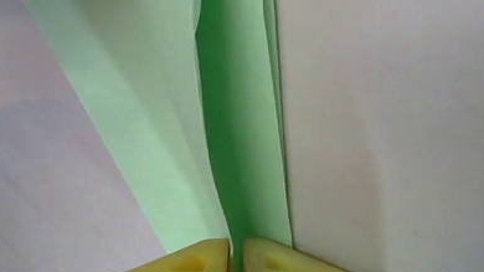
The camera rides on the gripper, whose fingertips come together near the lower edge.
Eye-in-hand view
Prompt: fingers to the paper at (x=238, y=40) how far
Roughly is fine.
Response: Around 4 centimetres, I'd say.

